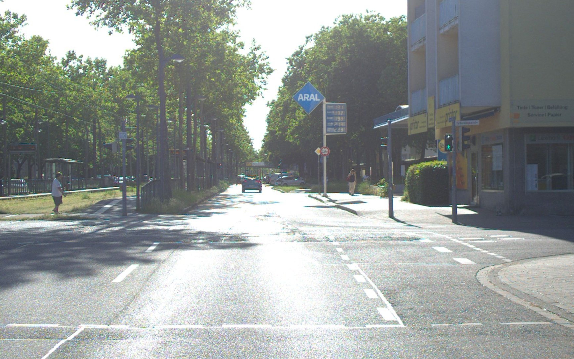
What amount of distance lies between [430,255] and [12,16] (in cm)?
4473

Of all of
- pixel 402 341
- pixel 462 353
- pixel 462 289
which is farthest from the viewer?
pixel 462 289

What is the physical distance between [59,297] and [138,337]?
10.8 ft

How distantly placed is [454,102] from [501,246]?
67.6ft

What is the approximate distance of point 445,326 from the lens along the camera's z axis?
11229 millimetres

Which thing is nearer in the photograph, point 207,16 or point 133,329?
point 133,329

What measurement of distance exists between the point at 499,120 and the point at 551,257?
21.9 m

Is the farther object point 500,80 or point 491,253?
point 500,80

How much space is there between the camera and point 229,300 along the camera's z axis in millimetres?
13371

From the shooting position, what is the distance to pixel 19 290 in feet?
46.9

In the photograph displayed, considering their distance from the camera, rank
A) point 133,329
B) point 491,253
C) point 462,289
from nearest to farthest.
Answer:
1. point 133,329
2. point 462,289
3. point 491,253

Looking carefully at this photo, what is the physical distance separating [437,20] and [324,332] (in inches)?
1428

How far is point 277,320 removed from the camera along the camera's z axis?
11.6 m

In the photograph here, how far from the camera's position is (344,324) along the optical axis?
37.7 feet

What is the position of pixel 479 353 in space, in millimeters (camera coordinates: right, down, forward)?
(1618, 1460, 9557)

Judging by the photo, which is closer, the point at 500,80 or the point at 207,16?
the point at 500,80

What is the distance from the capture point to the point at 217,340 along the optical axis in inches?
406

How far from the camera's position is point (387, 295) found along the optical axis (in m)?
14.0

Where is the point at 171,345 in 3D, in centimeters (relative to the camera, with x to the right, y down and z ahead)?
(-102, 145, 996)

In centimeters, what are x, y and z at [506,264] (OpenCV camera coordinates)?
(363, 140, 1873)

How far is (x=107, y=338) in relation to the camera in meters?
10.4

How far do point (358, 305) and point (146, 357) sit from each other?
13.3 ft

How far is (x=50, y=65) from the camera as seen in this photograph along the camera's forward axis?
244 feet
